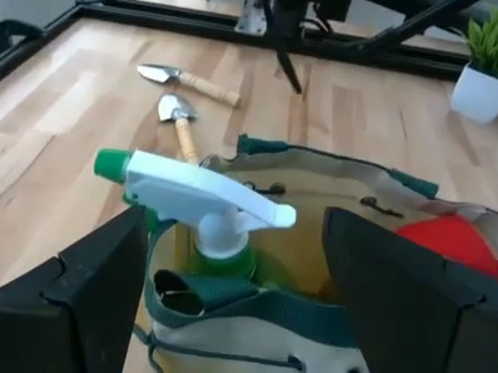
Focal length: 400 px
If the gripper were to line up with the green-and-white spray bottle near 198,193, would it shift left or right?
Left

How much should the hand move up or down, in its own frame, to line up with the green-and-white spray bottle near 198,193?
0.9 in down

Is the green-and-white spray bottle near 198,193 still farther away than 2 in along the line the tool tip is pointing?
Yes

